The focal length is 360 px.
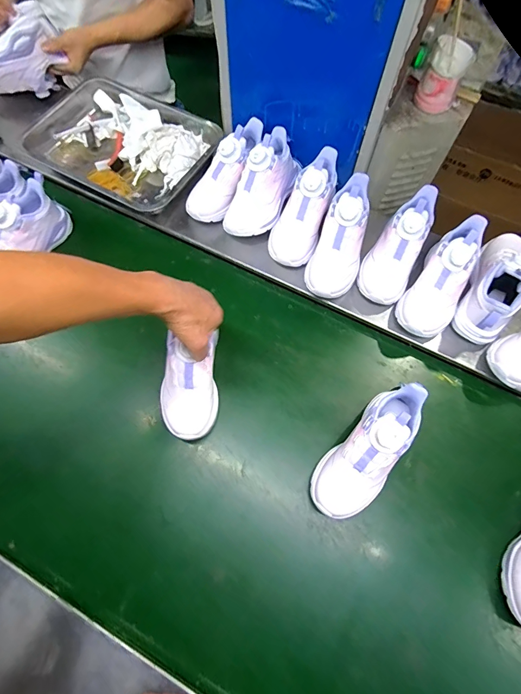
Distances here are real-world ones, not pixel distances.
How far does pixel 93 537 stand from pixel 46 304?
385 millimetres

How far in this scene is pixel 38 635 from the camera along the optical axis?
46.5 cm

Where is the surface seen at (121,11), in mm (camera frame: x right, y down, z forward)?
(-320, -771, 820)

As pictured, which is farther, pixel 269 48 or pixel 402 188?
pixel 402 188

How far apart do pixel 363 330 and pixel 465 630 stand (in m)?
0.456

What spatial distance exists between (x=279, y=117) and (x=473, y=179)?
89.5 centimetres

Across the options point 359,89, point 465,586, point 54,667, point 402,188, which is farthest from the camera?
point 402,188

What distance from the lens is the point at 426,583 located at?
0.506m

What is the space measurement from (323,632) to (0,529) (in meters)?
0.481

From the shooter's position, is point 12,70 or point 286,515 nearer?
point 286,515

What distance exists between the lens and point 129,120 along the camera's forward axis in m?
0.759

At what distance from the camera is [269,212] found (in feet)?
2.131

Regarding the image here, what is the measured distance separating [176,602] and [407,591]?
1.054 feet

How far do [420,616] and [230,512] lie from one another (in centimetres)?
29.6

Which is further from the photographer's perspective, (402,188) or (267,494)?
(402,188)

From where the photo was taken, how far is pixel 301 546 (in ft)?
1.689

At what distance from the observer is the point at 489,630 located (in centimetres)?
48.4

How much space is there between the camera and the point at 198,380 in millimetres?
539

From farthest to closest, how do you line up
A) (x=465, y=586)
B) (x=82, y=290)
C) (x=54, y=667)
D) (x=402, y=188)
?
(x=402, y=188)
(x=465, y=586)
(x=54, y=667)
(x=82, y=290)

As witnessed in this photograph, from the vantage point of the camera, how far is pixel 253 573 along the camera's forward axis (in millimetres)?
507

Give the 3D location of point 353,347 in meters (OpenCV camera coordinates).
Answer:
(0.165, 0.001, 0.636)

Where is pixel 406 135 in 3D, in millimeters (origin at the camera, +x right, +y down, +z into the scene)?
(249, -360, 607)

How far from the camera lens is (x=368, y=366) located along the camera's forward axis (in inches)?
24.56
